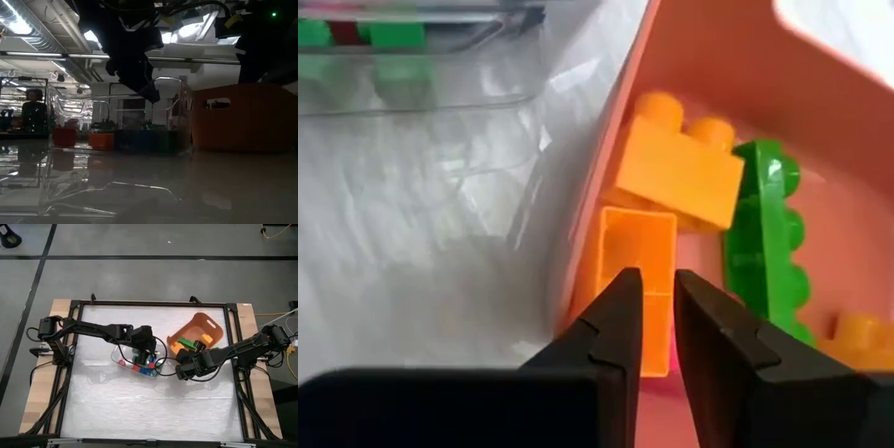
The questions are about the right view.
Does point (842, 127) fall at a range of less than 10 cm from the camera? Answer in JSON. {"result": false}
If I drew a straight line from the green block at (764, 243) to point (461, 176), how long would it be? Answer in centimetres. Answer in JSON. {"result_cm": 15.7}
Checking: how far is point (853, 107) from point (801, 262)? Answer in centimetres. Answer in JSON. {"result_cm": 9.3}
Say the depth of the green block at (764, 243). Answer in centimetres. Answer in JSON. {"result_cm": 20.3}
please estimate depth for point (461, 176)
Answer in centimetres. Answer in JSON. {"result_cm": 20.1}
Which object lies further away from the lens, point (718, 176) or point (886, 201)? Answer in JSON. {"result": "point (886, 201)"}
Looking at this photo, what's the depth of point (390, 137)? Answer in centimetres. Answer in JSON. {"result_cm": 19.4}
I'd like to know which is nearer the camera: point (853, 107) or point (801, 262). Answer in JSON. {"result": "point (853, 107)"}
